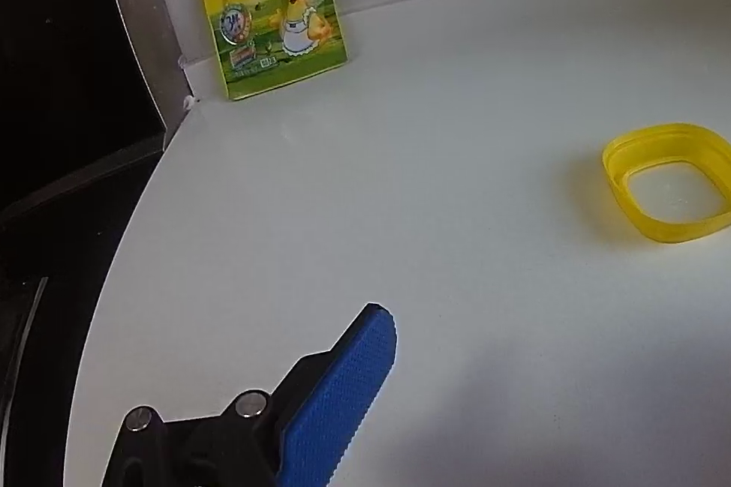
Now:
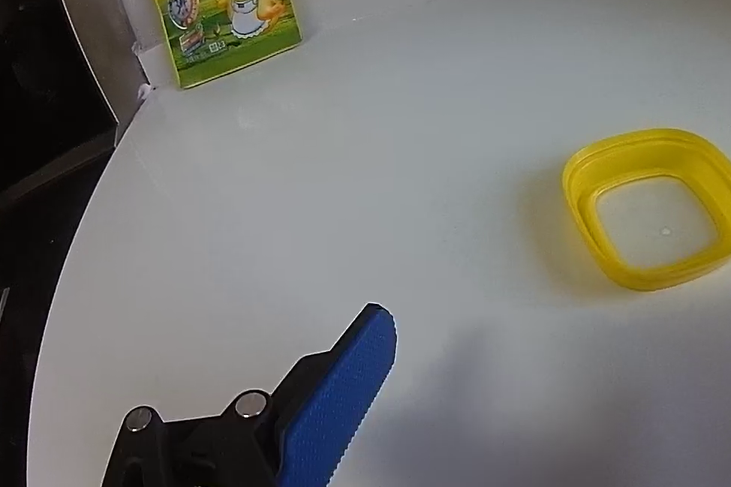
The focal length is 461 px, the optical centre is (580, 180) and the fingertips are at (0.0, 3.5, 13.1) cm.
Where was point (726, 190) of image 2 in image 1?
[730, 169]
